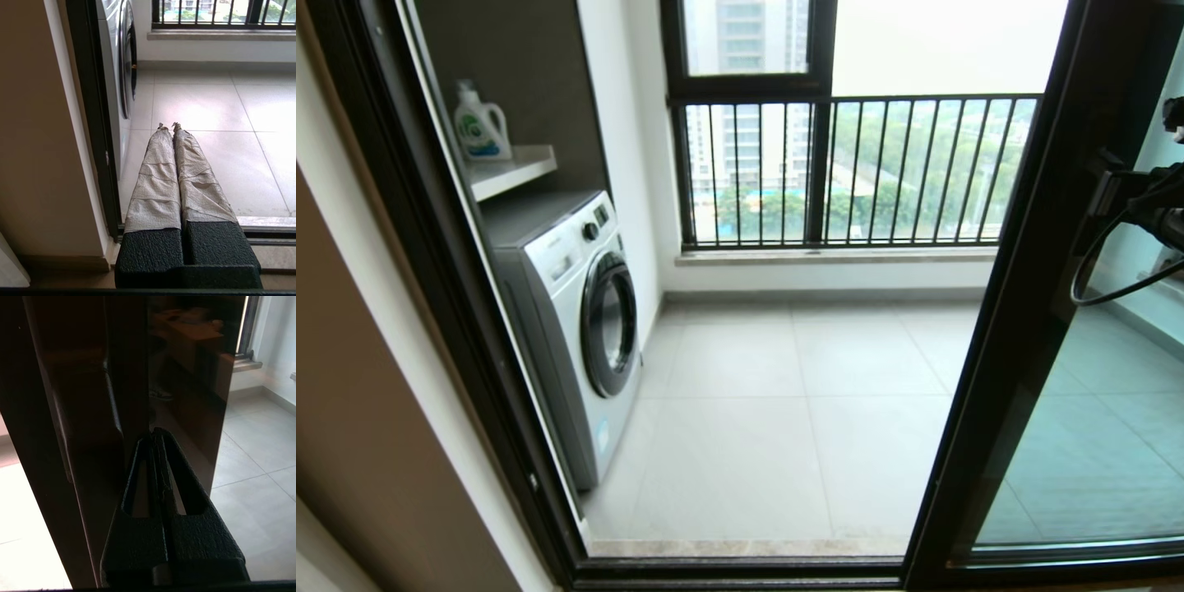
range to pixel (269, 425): 6.0 ft.
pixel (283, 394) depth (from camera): 6.5 ft.
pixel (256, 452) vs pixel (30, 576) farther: Pixel (256, 452).
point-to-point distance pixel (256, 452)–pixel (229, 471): 0.8 ft.
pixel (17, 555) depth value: 3.7 ft.
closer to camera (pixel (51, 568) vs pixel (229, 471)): Pixel (51, 568).
